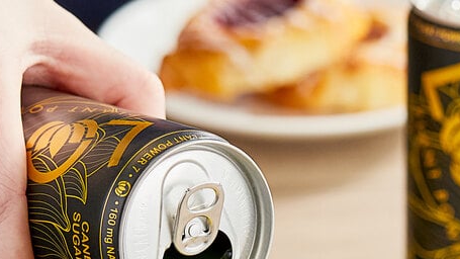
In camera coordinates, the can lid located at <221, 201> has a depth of five hundred forty-five millimetres.
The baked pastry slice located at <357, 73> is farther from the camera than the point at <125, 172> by four hundred three millimetres.
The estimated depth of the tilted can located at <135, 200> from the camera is five hundred twenty-seven millimetres.
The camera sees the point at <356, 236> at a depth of eight hundred twenty-eight millimetres.
